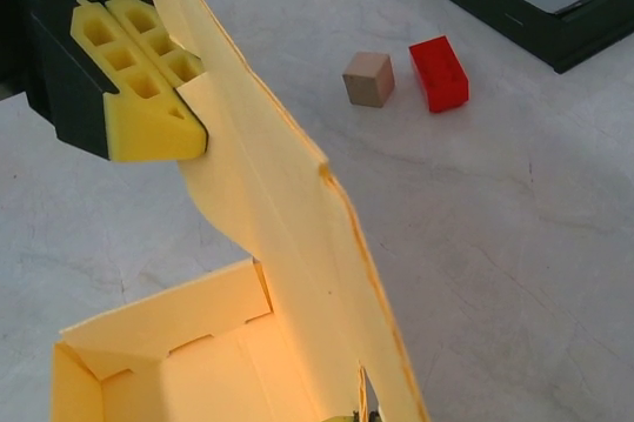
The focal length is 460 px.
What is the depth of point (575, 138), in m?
0.323
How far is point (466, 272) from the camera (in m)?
0.289
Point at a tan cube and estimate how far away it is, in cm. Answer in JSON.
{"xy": [368, 79], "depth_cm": 36.4}
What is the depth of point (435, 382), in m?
0.258
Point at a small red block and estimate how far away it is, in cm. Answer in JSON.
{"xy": [439, 73], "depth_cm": 35.8}
